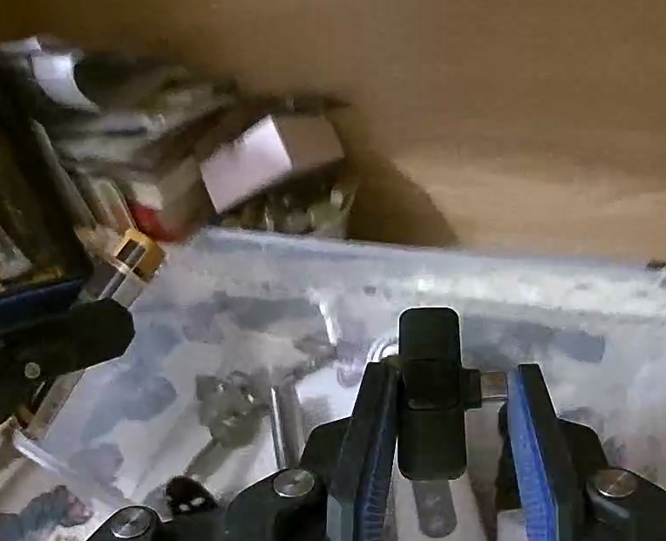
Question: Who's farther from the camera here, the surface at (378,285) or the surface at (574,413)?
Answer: The surface at (378,285), I'd say.

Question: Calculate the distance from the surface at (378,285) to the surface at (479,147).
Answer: Roughly 11.2 centimeters.

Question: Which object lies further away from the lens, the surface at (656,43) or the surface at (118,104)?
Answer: That's the surface at (118,104).

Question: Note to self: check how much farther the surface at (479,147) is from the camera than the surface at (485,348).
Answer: Around 5.9 centimeters, I think.

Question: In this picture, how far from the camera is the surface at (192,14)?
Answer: The camera is 37.2 centimeters from the surface at (192,14).

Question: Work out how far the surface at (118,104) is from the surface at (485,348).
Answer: They're about 28.8 centimeters apart.

